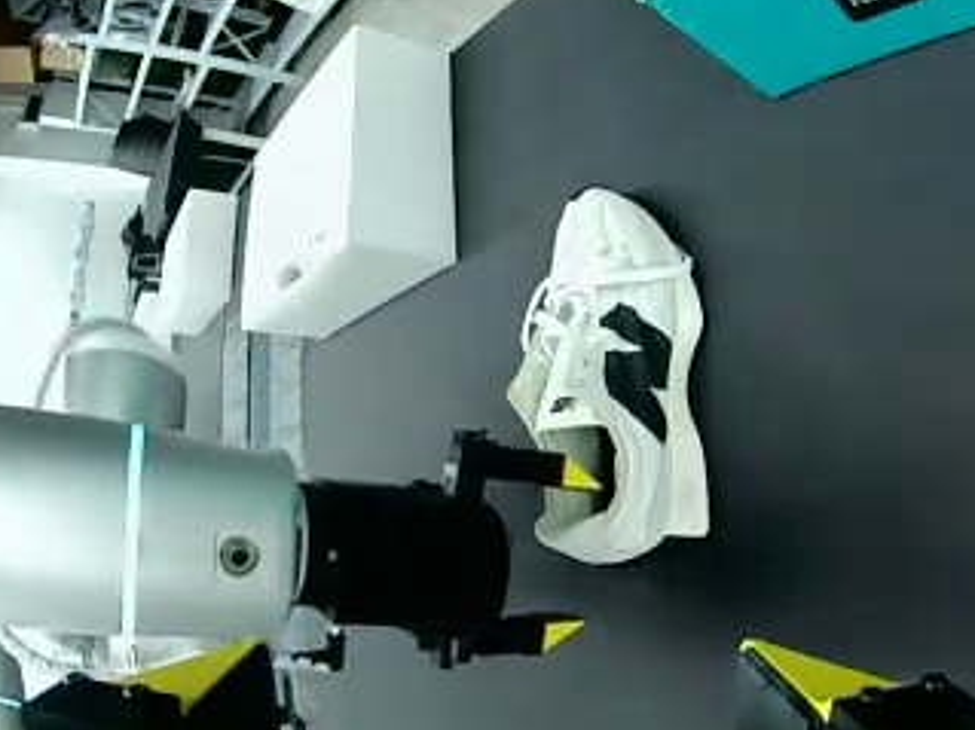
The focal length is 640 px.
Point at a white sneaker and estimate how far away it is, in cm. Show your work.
Location: (615, 325)
Edges: (514, 380), (685, 374)
Size in pixels = sqrt((685 - 514)^2 + (380 - 374)^2) = 171 px
True size ≈ 12.5 cm
Depth = focal length * true size / size in pixels = 640 * 12.5 / 171 = 46.8 cm
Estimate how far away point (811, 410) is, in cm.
39.0
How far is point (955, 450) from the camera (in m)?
0.31
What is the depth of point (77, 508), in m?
0.21
